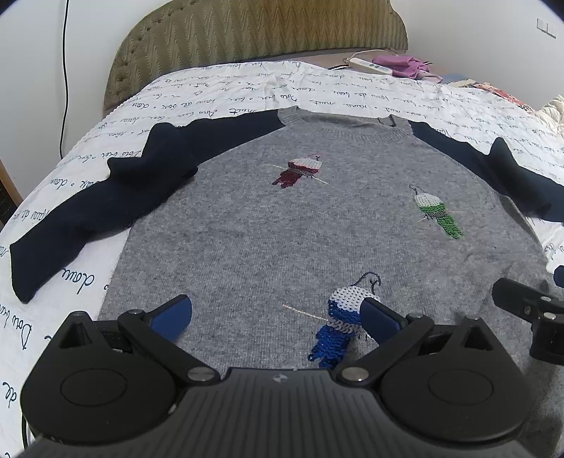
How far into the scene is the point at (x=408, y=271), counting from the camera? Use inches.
I'd estimate 7.2 in.
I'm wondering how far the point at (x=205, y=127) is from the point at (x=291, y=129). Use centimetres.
They're about 12.2 cm apart.
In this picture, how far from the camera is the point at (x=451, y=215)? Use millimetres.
Approximately 228 mm.
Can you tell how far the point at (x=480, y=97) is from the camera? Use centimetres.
Approximately 57.6 cm.
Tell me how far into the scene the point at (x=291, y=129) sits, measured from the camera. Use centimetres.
Its depth is about 34.3 cm.
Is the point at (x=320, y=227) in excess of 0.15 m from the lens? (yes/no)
yes
